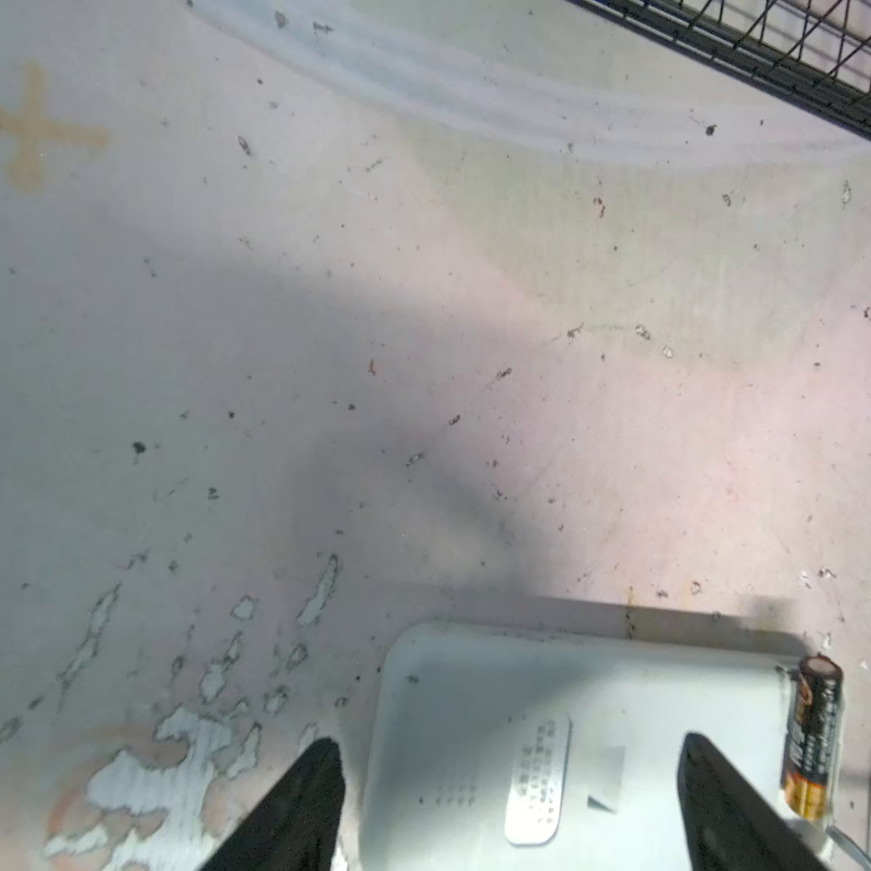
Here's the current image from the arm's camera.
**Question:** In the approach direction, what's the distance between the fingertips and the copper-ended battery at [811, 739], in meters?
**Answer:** Looks like 0.027 meters.

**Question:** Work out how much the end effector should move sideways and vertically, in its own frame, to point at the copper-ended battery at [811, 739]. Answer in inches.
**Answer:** The gripper should go 3.4 inches to the right and 1.3 inches down.

